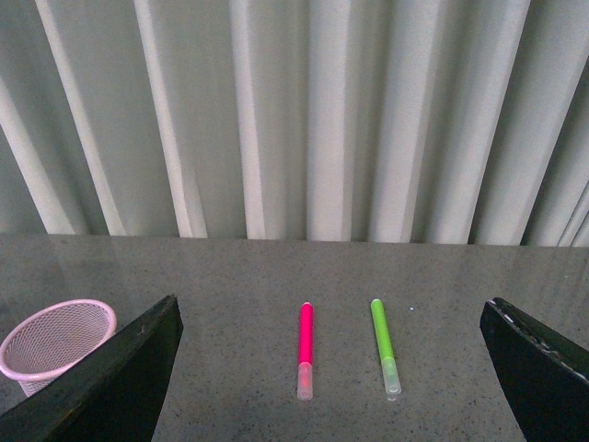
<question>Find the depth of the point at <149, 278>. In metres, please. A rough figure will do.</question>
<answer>Estimated at 0.56 m.</answer>
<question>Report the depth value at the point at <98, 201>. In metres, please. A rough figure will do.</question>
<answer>I'd estimate 0.67 m.</answer>
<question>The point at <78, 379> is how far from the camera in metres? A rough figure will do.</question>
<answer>Around 0.07 m.</answer>
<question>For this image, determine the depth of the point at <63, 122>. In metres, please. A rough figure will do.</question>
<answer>The depth is 0.60 m.</answer>
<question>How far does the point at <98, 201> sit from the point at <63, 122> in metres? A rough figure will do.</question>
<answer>Close to 0.15 m.</answer>
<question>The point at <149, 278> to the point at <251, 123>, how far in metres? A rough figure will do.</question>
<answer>It comes to 0.28 m.</answer>
